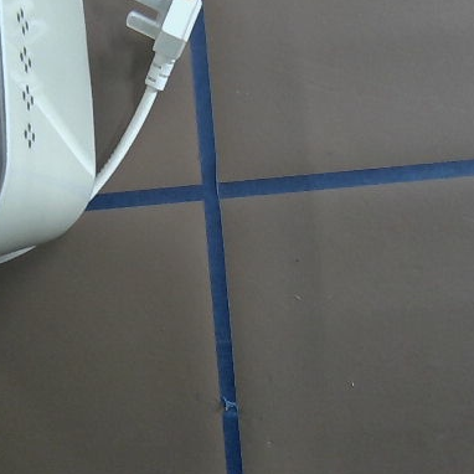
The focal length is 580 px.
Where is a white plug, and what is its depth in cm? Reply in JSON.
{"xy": [173, 24], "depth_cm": 31.0}
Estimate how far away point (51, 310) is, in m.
0.356
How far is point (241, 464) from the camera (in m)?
0.359
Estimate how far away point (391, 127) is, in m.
0.343
